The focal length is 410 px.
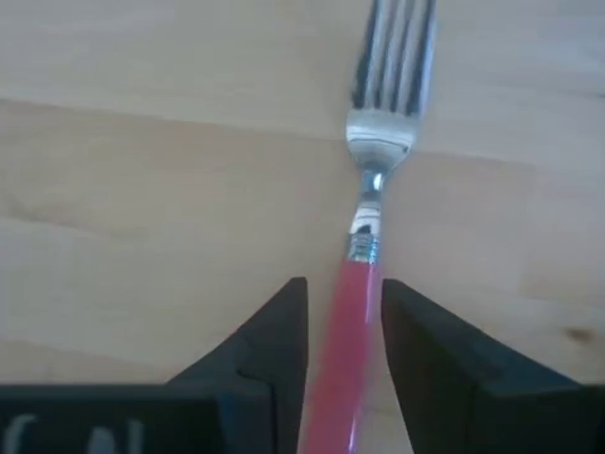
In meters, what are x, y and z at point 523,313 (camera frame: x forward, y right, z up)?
(0.143, 0.079, -0.031)

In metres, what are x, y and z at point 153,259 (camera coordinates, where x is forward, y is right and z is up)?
(0.161, -0.058, -0.013)

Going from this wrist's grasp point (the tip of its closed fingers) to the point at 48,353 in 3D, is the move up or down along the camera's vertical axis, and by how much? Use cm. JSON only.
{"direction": "down", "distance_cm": 3.1}

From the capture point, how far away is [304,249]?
155mm

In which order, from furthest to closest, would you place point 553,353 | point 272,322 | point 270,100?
point 270,100, point 553,353, point 272,322

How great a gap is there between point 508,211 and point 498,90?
4.8cm

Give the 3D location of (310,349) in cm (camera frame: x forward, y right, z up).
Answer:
(15.0, 0.3, -4.5)

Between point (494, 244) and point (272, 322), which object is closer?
point (272, 322)

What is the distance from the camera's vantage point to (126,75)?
0.174m

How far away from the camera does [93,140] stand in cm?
17.1

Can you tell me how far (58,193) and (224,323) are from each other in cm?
8.8

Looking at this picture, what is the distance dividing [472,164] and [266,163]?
0.257ft

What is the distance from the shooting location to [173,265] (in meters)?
0.160

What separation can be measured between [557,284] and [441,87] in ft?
0.278

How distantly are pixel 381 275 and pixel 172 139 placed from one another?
9.9cm

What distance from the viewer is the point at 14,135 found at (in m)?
0.176

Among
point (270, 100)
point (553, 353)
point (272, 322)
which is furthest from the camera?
point (270, 100)

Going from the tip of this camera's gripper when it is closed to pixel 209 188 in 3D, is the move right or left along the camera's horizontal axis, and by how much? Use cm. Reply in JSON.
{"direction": "left", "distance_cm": 5.0}

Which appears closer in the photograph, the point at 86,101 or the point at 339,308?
the point at 339,308

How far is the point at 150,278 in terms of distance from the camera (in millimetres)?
160

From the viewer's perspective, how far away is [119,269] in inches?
6.36

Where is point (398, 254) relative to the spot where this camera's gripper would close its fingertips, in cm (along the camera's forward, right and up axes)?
(4.2, 2.2, 0.8)

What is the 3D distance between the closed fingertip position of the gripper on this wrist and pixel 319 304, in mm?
44

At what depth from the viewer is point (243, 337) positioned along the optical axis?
2.80 inches

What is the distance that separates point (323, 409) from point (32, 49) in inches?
7.60

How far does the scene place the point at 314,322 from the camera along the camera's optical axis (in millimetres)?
151

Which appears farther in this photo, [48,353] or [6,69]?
[6,69]
